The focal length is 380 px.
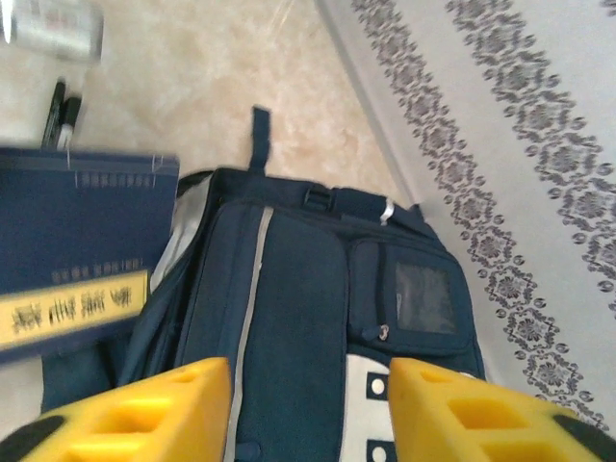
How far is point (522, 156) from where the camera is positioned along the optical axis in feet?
1.575

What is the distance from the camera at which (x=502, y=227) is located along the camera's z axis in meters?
0.511

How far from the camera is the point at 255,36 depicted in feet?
1.859

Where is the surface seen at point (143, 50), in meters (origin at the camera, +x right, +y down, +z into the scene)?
(-0.199, -0.223, 0.454)

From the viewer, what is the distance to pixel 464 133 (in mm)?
538

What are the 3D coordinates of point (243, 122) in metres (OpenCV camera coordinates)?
(-0.083, -0.145, 0.488)

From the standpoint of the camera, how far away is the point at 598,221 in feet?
1.394

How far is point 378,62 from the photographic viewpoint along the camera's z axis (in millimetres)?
641

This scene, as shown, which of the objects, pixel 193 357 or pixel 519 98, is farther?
pixel 519 98

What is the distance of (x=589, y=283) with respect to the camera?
1.439ft

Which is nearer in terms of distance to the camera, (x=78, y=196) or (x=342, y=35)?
(x=78, y=196)

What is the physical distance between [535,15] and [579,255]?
0.291m

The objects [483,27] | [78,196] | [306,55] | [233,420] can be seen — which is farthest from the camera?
[306,55]

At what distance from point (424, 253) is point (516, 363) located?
222 millimetres

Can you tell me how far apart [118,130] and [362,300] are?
0.311 m

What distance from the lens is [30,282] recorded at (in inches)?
8.52

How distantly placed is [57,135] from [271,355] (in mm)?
291

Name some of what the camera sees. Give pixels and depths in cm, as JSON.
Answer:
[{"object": "student bag", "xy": [298, 289], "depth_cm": 35.7}]
